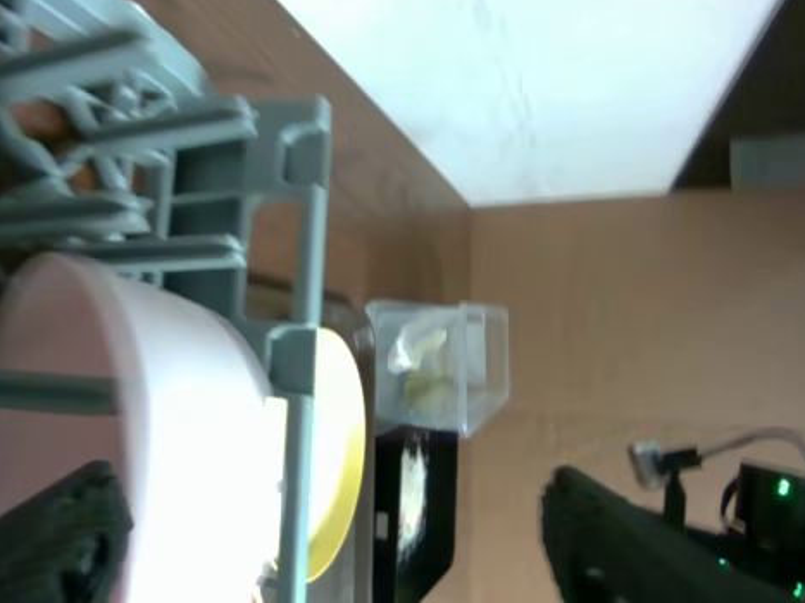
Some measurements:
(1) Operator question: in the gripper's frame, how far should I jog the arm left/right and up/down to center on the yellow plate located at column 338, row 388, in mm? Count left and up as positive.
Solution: (-3, -206)
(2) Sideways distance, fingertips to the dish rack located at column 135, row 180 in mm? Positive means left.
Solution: 97
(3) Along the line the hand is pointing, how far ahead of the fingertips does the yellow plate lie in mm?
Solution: 317
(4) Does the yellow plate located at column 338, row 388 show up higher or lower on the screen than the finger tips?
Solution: higher
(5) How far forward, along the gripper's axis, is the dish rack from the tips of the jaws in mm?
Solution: 198
